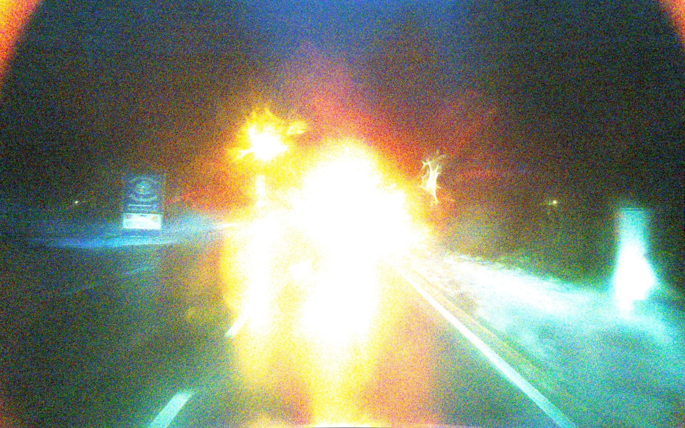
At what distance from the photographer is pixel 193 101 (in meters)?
45.5

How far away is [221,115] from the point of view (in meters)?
46.8

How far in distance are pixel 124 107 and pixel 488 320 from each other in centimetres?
4433

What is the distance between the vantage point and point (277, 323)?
7.74 meters

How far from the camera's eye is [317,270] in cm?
1429

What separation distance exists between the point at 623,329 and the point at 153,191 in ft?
68.6

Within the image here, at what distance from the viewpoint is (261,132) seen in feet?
144

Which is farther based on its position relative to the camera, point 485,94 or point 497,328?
point 485,94

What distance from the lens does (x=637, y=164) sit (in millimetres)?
19008

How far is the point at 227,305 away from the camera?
9.09 metres

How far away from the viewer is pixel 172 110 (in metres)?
40.7

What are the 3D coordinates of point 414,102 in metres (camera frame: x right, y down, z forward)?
(8.22, -12.88, 71.94)

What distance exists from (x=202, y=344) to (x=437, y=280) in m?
6.47

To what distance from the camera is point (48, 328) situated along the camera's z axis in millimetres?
7276

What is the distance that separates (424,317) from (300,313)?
181 cm

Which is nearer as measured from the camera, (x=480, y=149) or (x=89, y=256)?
(x=89, y=256)

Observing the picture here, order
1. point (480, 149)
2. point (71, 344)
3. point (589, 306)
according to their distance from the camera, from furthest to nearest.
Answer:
point (480, 149)
point (589, 306)
point (71, 344)

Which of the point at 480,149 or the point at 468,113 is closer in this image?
the point at 468,113

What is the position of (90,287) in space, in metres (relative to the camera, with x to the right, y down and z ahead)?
(-4.72, 1.35, 10.52)

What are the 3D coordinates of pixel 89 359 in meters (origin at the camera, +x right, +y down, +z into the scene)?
(-2.62, 1.44, 5.83)

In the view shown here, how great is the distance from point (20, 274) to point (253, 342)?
862 centimetres

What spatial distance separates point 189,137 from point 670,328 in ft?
128

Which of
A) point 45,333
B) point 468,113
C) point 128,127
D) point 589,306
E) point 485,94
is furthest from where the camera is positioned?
point 128,127
